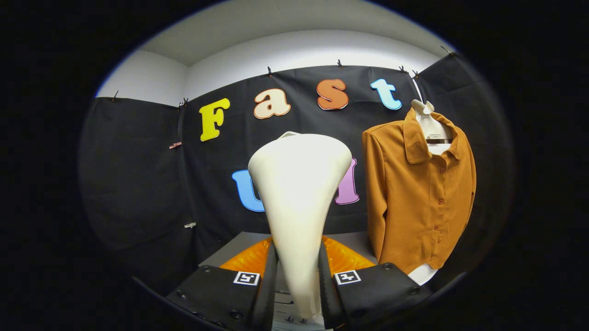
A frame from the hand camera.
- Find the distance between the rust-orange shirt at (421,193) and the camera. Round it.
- 29 cm.
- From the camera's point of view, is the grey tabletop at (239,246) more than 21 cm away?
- Yep.
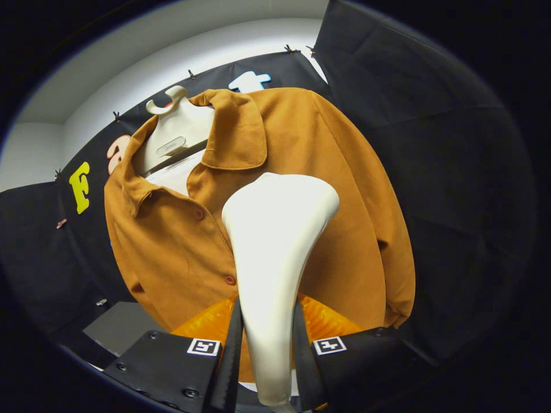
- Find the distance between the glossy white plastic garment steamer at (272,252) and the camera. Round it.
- 12 cm.
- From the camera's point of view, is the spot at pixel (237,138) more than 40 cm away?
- Nope.
